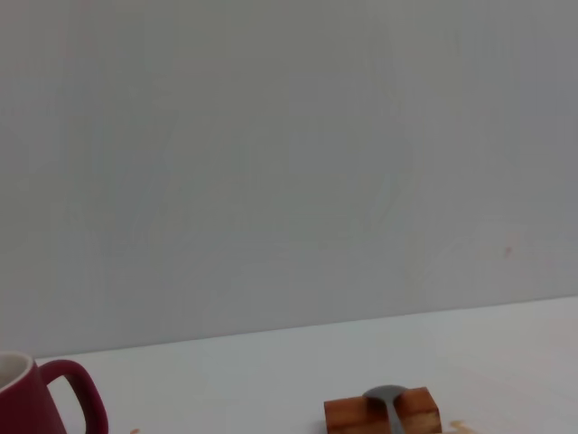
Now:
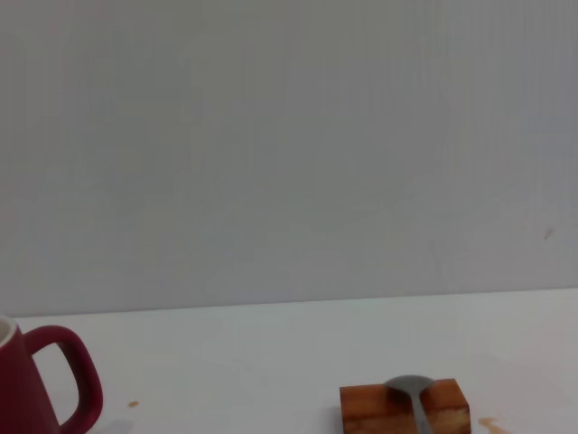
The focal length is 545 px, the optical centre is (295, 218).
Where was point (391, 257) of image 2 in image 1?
[367, 280]
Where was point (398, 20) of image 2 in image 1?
[360, 66]
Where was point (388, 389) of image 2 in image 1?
[367, 399]
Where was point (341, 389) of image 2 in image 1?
[325, 403]
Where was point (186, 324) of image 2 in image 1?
[178, 354]
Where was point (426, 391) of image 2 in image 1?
[400, 397]
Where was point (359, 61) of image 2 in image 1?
[327, 104]
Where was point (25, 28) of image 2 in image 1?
[18, 86]
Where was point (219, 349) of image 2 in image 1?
[211, 376]
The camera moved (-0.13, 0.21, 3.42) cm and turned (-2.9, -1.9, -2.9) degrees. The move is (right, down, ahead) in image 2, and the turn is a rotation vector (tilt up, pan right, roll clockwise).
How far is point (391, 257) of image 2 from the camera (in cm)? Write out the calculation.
Same point in image 1: (367, 280)
Lens distortion: small
Corrected for the turn = (367, 280) rotated by (2.9, 1.9, 2.9) degrees = (383, 256)
Shift in x = 383 − 391 = -8 px, too small to triangulate
Estimated depth ≈ 44.9 cm
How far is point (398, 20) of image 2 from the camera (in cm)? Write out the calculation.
Same point in image 1: (360, 66)
Lens distortion: small
Corrected for the turn = (360, 66) rotated by (2.9, 1.9, 2.9) degrees = (388, 39)
Shift in y = 39 − 20 = 19 px
Pixels from centre = 39 − 218 = -179 px
Depth = (focal length × move down − pixels from centre × move ahead) ÷ shift = (545 × 0.21 − (-179) × 3.42) ÷ 19 = (114.45 − (-612.18)) ÷ 19 = 726.63 ÷ 19 = 38.2 cm
